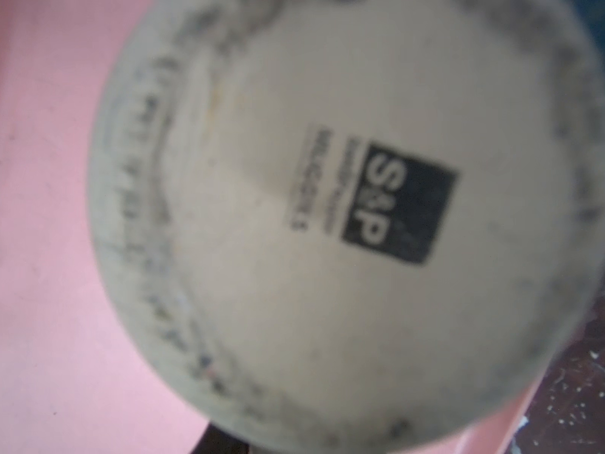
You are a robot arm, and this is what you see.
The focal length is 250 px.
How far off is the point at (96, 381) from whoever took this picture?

11.9 cm

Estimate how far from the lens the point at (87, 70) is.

10.3 cm

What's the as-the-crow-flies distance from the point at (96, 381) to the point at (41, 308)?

4.2 cm

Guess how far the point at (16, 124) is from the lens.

10.3 cm

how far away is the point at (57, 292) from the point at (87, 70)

9.6 cm

